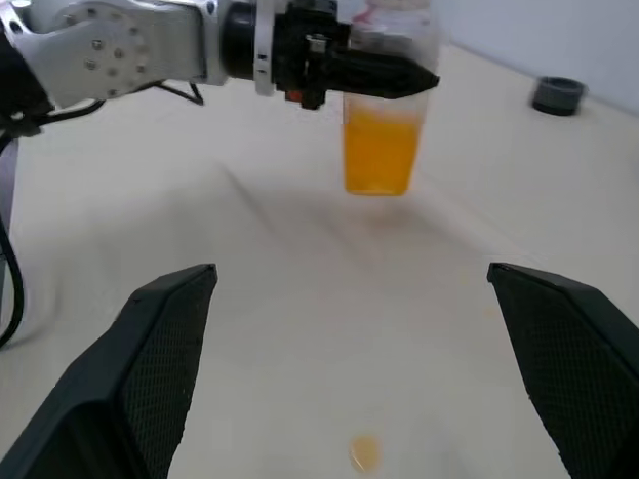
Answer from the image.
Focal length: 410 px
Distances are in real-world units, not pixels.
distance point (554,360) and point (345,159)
26.5 centimetres.
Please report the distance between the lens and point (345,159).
32.6 centimetres.
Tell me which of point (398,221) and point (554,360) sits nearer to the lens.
Point (554,360).
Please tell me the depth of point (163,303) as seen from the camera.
7.2 centimetres.
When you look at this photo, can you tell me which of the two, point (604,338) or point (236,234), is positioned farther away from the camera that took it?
Point (236,234).
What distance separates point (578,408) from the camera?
7.0 centimetres.
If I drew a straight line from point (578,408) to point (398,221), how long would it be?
29.5 centimetres.
